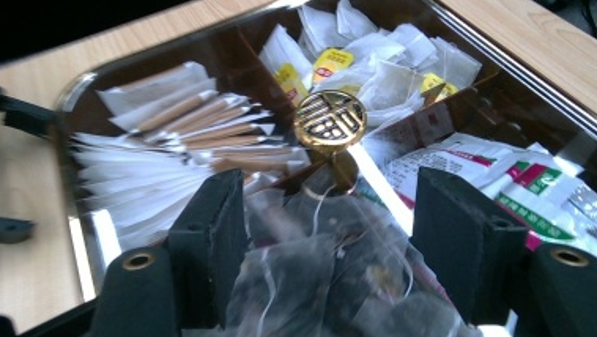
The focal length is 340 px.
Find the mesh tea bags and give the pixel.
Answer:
[337, 295]

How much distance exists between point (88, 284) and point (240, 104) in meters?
0.134

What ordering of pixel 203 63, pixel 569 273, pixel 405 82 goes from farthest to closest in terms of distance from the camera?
pixel 203 63 → pixel 405 82 → pixel 569 273

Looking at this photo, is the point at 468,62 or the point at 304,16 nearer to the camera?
the point at 468,62

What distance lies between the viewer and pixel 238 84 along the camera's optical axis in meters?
0.259

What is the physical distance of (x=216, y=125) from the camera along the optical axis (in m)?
0.214

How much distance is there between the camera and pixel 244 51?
241mm

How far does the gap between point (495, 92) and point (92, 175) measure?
24.3 cm

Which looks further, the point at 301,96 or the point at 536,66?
the point at 536,66

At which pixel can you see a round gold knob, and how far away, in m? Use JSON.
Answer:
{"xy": [330, 120], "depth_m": 0.156}

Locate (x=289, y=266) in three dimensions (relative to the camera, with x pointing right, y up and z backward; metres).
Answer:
(-0.004, -0.043, -0.149)

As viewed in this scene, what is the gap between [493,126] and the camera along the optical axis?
226 mm

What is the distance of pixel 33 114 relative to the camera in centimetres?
23.7

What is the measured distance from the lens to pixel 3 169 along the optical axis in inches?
10.00

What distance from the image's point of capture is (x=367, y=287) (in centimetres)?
14.2

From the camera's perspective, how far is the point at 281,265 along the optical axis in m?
0.150

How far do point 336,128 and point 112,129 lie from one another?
6.10 inches

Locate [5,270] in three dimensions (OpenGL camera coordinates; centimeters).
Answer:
(-18.2, -6.3, -21.2)

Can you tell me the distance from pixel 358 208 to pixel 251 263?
0.054 m
